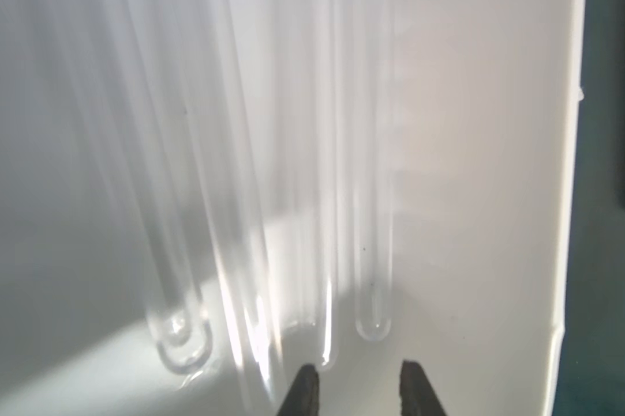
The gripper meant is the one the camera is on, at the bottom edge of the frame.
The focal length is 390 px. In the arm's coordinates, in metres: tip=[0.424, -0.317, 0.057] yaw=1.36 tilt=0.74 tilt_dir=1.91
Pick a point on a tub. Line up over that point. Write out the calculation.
Tub: pixel (488, 139)
Where the gripper would land: (280, 323)
Offset right in the image ~ 0.046 m
Offset up in the image ~ 0.057 m
Image right, in the arm's axes = (cos(yaw), sin(yaw)) = (cos(1.36), sin(1.36)) = (0.209, 0.978)
Image up, in the arm's axes = (-sin(yaw), cos(yaw)) = (-0.978, 0.209)
Move = offset right * image right + offset up * image up = 0.046 * (0.209, 0.978) + 0.057 * (-0.978, 0.209) = (-0.046, 0.057) m
Goal = tip + move = (0.424, -0.317) + (-0.046, 0.057) = (0.378, -0.260) m
Length of the move = sqrt((-0.046)**2 + 0.057**2) = 0.073 m
Lined up already (within 0.02 m)? 0.073 >= 0.02, so no
